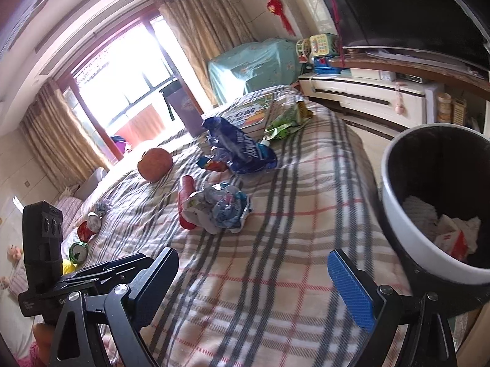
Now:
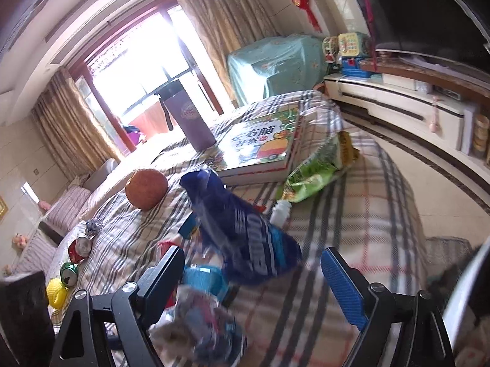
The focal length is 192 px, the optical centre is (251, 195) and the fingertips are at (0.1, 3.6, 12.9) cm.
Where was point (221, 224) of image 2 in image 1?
[231, 138]
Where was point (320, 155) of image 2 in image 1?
[286, 116]
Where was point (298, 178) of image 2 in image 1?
[272, 128]
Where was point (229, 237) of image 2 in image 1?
[235, 143]
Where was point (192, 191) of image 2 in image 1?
[209, 126]
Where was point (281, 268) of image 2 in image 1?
[265, 157]
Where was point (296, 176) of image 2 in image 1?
[271, 127]
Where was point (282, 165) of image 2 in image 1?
[262, 126]
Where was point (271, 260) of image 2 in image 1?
[259, 154]
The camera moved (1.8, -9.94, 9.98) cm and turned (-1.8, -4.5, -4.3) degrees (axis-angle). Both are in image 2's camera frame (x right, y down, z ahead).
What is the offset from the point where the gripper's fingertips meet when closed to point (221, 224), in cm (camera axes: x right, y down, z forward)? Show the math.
Same point in image 1: (231, 138)
Lens distortion: small
Without the rotation = (231, 138) rotated by (1.8, 4.5, 4.3) degrees = (251, 131)
Parallax in y = 131 − 224 = -93 px
Pixels from centre = 131 − 195 = -64 px
Depth = (focal length × move down − pixels from centre × move ahead) ÷ parallax = (192 × (-9.94) − (-64) × 9.98) ÷ (-93) = (-1908.48 − (-638.72)) ÷ (-93) = -1269.76 ÷ (-93) = 13.7 cm
Right of the camera = (x − centre x) × depth ÷ focal length = (221 − 251) × 13.7 ÷ 192 = -2.1 cm
Down from the camera = (y − centre y) × depth ÷ focal length = (224 − 195) × 13.7 ÷ 192 = 2.1 cm
From the fingertips = (right, down, depth) − fingertips = (-2.1, 2.1, 13.7) − (0.1, 3.6, 12.9) = (-2.2, -1.5, 0.8) cm
Between the fingers? maybe
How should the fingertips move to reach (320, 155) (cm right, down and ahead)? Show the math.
Same point in image 1: (286, 116)
Lens distortion: too large to triangulate
Estimated depth ≈ 20.4 cm
Right of the camera ≈ 7.9 cm
Down from the camera ≈ -4.6 cm
From the fingertips = (right, down, depth) − fingertips = (7.9, -4.6, 20.4) − (0.1, 3.6, 12.9) = (7.8, -8.2, 7.5) cm
Between the fingers? no
